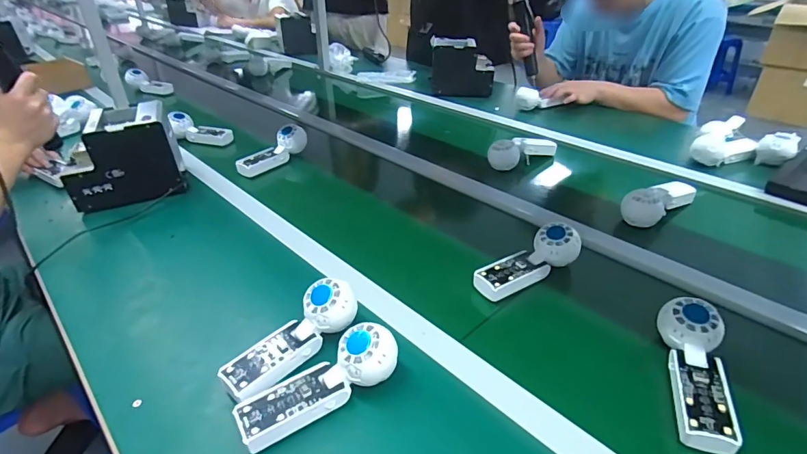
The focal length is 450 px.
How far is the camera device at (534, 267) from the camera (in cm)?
62.6
